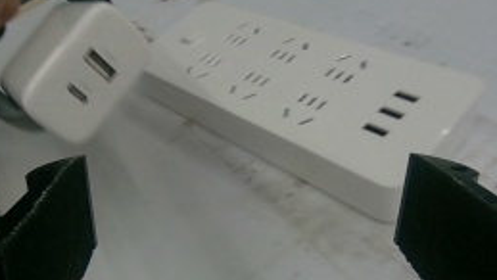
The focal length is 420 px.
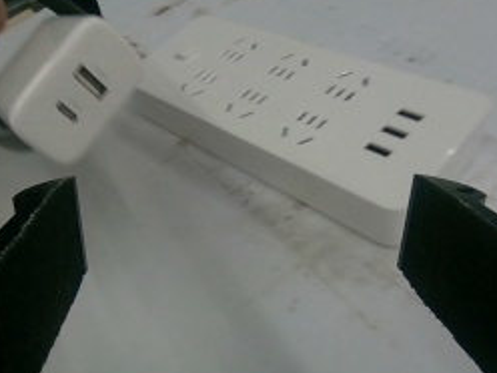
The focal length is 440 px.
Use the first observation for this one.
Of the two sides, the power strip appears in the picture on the right.
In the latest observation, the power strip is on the right.
